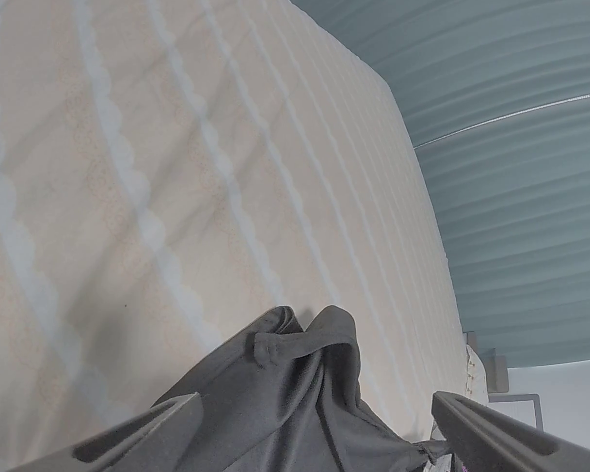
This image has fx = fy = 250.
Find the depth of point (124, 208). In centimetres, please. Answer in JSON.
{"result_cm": 13.9}

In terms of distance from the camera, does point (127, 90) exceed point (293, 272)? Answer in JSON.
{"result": false}

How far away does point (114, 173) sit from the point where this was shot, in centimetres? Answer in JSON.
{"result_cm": 13.9}

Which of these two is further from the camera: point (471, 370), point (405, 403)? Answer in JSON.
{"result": "point (471, 370)"}

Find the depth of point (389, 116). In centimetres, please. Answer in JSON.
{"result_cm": 85.3}

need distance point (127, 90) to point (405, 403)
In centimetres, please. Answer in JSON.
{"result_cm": 56.0}

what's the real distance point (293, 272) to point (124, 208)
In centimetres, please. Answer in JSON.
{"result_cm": 15.1}

